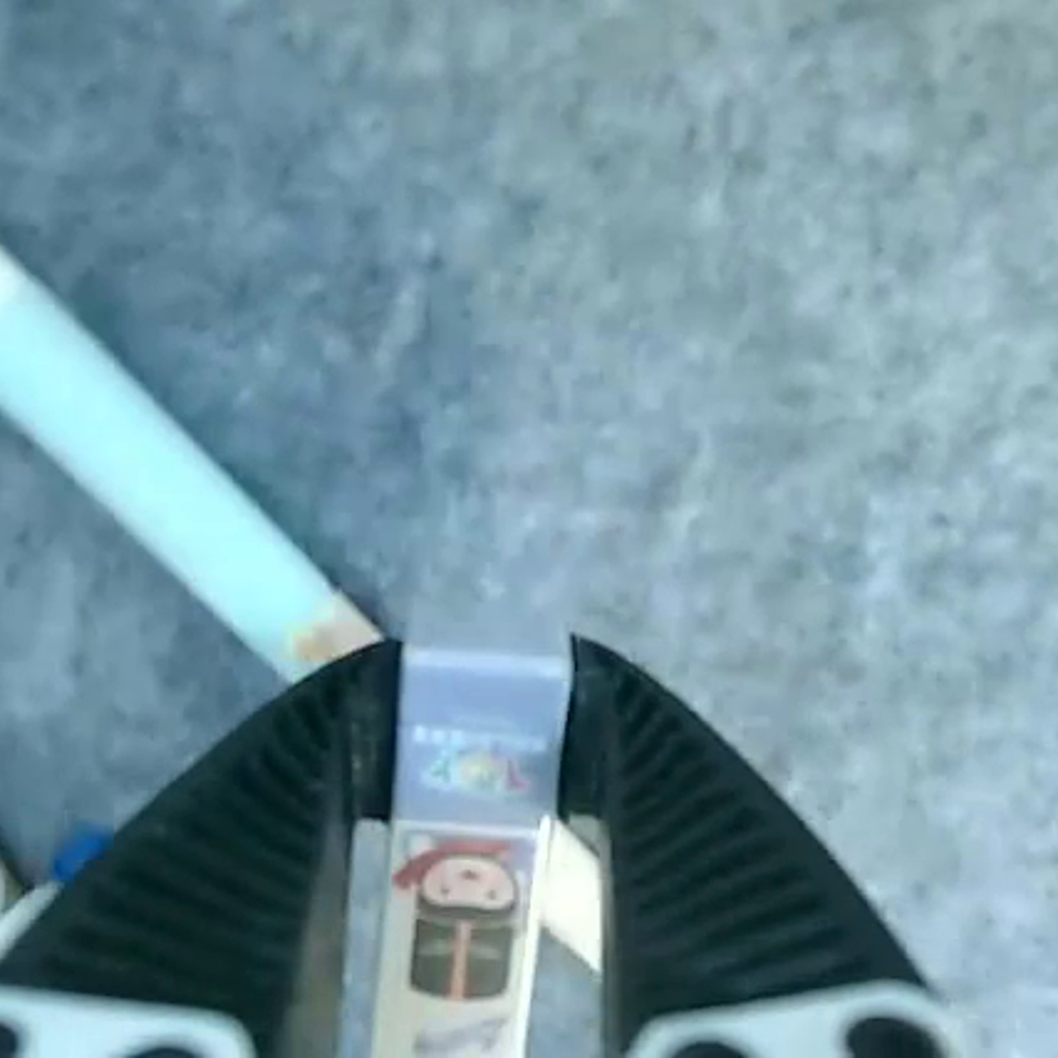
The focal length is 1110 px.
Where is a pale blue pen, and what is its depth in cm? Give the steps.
Location: (92, 452)
Edge pixels: (67, 472), (148, 391)
Apparent size = sqrt((148 - 67)^2 + (472 - 391)^2) = 115 px
Physical size ≈ 1.3 cm
Depth = focal length * physical size / apparent size = 1110 * 1.3 / 115 = 12.5 cm
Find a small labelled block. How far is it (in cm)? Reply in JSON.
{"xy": [474, 848], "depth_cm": 12.1}
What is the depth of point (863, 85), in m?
0.116
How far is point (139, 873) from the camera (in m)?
0.088
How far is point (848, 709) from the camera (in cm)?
15.3
